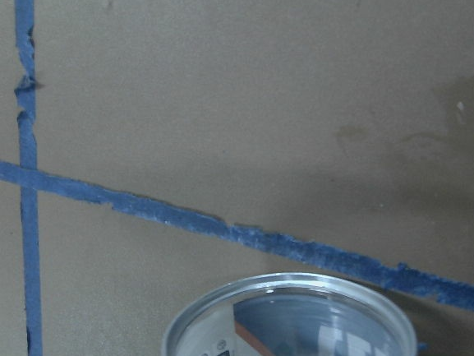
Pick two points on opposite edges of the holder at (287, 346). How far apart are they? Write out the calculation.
Physical span ≈ 9.0 cm
Edge pixels: (167, 329), (413, 329)
Span in pixels = 413 − 167 = 246 px
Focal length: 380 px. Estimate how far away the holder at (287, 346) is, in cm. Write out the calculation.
Distance from the camera = focal length × physical span ÷ span in pixels = 380 × 9.0 ÷ 246 = 13.9 cm
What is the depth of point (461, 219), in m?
0.132
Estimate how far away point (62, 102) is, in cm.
16.5
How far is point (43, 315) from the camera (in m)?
0.202
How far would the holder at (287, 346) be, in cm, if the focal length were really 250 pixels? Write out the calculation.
Distance from the camera = focal length × physical span ÷ span in pixels = 250 × 9.0 ÷ 246 = 9.1 cm
